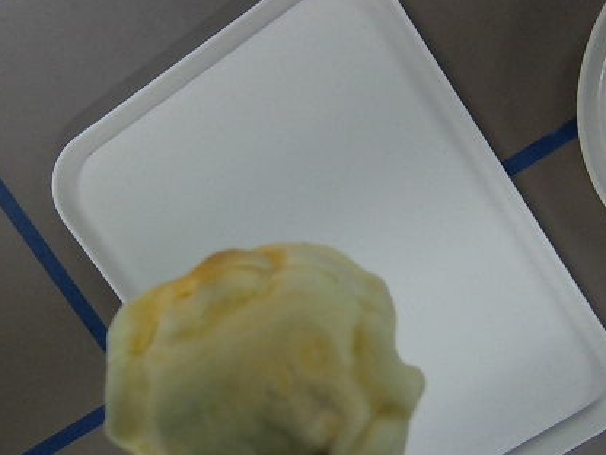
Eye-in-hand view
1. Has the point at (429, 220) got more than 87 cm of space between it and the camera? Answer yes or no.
no
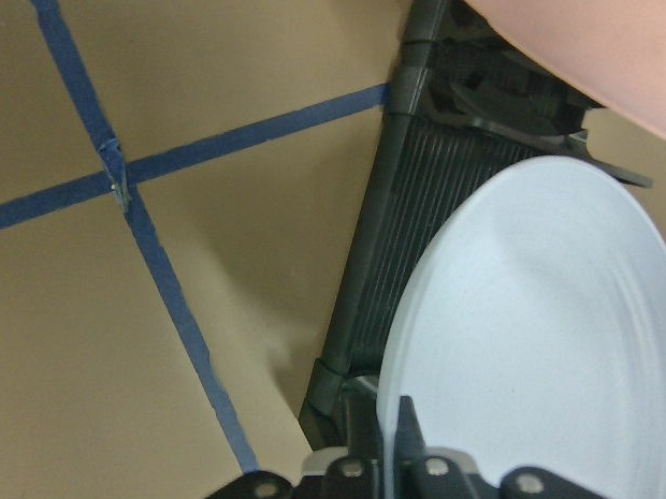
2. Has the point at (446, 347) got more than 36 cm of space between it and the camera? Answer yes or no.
no
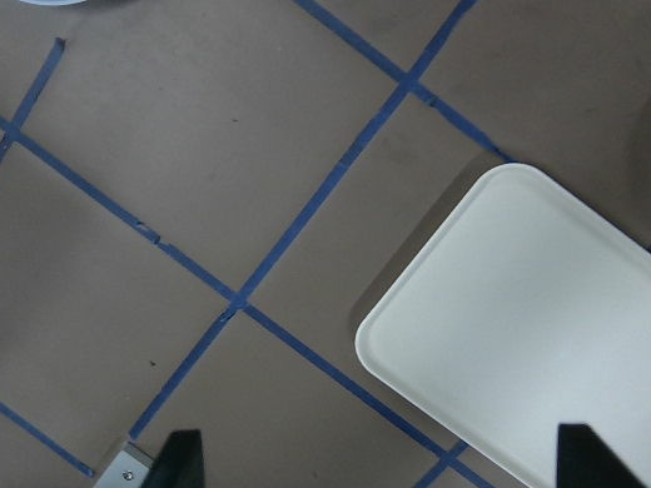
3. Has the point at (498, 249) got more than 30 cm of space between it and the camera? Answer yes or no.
yes
